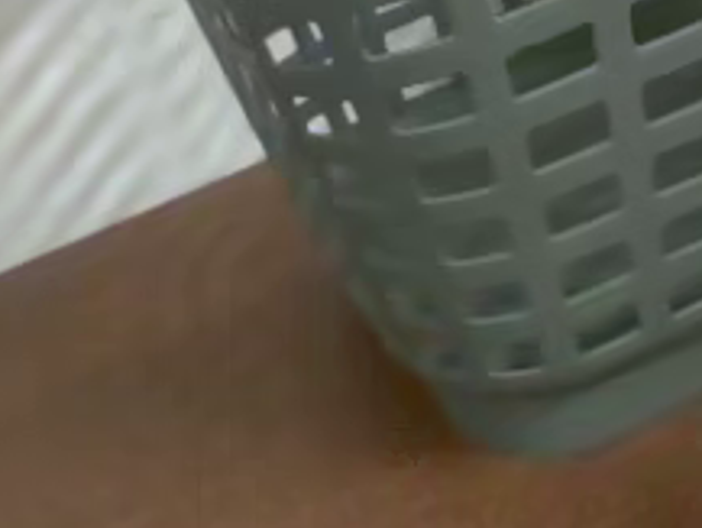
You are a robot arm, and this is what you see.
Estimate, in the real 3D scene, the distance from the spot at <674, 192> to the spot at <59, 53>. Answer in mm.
Around 382 millimetres.
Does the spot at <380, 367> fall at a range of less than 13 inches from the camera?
Nope.
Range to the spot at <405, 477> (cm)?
Around 36.9 centimetres.
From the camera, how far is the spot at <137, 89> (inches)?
Around 23.1 inches.
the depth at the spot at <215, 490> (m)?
Around 0.392 metres.
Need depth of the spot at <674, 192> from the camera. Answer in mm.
Around 292 millimetres.
